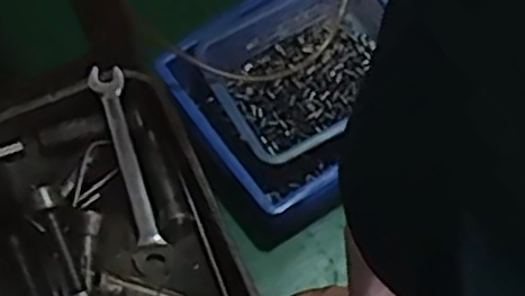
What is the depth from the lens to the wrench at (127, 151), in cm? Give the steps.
Edge pixels: (104, 71), (151, 254)
Real size across the line of sight ≈ 13.2 cm
Apparent size = sqrt((151 - 104)^2 + (254 - 71)^2) = 189 px
Focal length ≈ 830 px
Distance = focal length * real size / apparent size = 830 * 13.2 / 189 = 58.0 cm
